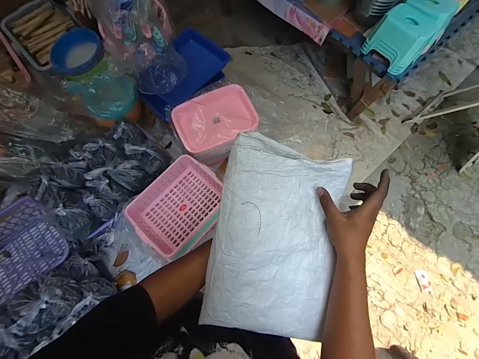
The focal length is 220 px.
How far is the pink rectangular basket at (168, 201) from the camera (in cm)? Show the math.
Opposite edges: (143, 241), (215, 174)
Actual size ≈ 35.1 cm
Size in pixels = √((215 - 143)² + (241 - 174)²) = 98 px
Depth = focal length · actual size / size in pixels = 220 · 35.1 / 98 = 78.8 cm
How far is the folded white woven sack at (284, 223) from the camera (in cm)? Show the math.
Opposite edges: (288, 146), (255, 332)
Actual size ≈ 34.6 cm
Size in pixels = √((288 - 255)² + (332 - 146)²) = 189 px
Depth = focal length · actual size / size in pixels = 220 · 34.6 / 189 = 40.3 cm
